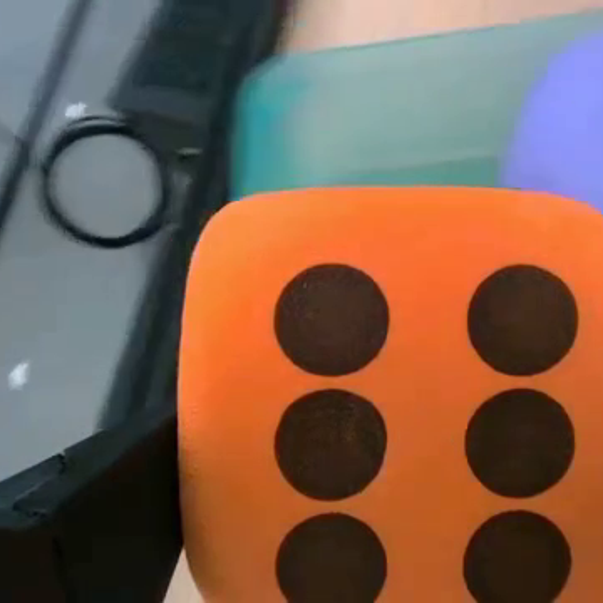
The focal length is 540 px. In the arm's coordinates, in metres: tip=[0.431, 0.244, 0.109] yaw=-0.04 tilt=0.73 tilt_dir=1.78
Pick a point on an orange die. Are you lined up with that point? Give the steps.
Orange die: at (424, 377)
Spot straight below the gripper: (414, 401)
Gap right in the image ≈ 0.005 m
Gap up in the image ≈ -0.003 m
Image right, in the arm's axes = (cos(yaw), sin(yaw)) = (cos(-0.04), sin(-0.04)) = (0.999, -0.040)
Image up, in the arm's axes = (-sin(yaw), cos(yaw)) = (0.040, 0.999)
Move = gap right * image right + gap up * image up = 0.005 * (0.999, -0.040) + (-0.003) * (0.040, 0.999) = (0.005, -0.003) m
Goal = tip + move = (0.431, 0.244) + (0.005, -0.003) = (0.436, 0.241) m
Distance to move = sqrt(0.005^2 + (-0.003)^2) = 0.006 m
Lined up (within 0.02 m)? 0.006 < 0.02, so yes
